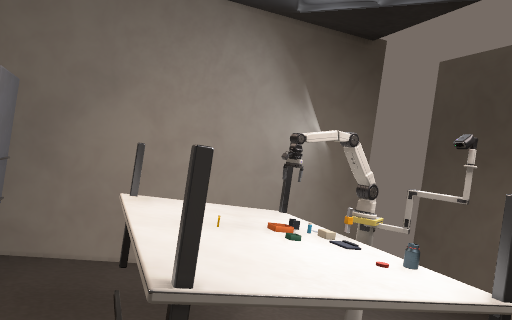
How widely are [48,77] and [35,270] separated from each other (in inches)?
71.52

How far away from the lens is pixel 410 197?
2.280 m

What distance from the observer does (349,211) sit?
6.757 feet

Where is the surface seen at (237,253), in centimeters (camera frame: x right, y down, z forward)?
(-6.6, 33.5, 155.1)

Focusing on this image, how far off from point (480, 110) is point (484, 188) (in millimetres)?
958

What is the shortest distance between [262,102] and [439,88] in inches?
105.20

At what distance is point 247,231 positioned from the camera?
2081 mm

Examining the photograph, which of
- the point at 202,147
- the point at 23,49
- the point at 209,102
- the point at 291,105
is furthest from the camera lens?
the point at 291,105

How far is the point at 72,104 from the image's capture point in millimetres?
4275

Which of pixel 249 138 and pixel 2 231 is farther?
pixel 249 138

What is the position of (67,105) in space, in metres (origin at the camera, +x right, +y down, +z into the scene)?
(-1.857, -0.537, 4.260)

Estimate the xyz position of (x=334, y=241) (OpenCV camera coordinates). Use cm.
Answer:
(38.1, 39.5, 209.6)

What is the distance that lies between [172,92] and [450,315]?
365.2 centimetres

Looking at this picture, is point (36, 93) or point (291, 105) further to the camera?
point (291, 105)

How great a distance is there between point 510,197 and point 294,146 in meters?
0.906

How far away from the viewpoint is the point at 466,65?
5.551m

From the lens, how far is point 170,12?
455.3 centimetres

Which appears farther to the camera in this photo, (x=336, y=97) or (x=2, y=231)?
(x=336, y=97)

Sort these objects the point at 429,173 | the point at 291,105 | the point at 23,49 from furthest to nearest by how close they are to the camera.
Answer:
the point at 429,173
the point at 291,105
the point at 23,49

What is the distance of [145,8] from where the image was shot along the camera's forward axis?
14.657ft

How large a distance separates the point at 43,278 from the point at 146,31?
8.402ft

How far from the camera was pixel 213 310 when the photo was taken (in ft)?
11.424

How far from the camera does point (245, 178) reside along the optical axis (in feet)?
16.089
